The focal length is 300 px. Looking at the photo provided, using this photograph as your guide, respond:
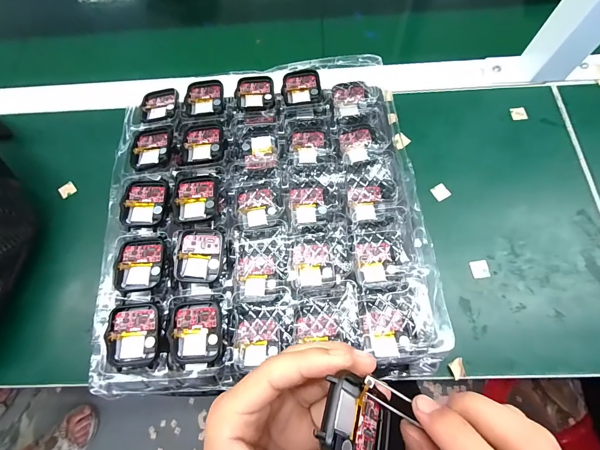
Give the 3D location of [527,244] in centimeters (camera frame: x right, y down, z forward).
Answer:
(21.4, 1.8, 28.0)

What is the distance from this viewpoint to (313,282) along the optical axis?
9.53 inches

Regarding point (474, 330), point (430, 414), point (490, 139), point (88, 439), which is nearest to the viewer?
point (430, 414)

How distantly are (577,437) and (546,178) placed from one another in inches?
23.48

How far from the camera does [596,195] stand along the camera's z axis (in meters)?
0.292

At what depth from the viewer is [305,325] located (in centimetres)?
22.9

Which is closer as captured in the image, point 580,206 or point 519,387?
point 580,206

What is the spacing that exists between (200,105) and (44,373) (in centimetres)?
30.0

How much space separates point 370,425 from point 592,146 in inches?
14.27

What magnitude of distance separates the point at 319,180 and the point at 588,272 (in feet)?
0.844

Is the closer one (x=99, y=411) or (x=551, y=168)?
(x=551, y=168)

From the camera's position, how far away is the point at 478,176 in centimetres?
30.7

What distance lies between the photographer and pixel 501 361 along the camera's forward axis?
24.9 cm

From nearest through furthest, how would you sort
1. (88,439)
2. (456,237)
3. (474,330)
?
(474,330)
(456,237)
(88,439)

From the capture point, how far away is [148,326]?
224 mm

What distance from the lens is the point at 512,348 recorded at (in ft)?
0.826

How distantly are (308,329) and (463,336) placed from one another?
5.50 inches

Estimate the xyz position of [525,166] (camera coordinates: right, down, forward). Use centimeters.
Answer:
(23.3, -6.0, 30.7)

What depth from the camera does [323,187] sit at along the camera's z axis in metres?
0.265

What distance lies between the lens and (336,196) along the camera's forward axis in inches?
10.28

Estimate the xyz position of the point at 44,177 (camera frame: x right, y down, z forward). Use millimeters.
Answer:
(-278, -52, 323)

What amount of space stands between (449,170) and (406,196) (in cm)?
9.3

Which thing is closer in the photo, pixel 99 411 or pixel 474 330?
pixel 474 330
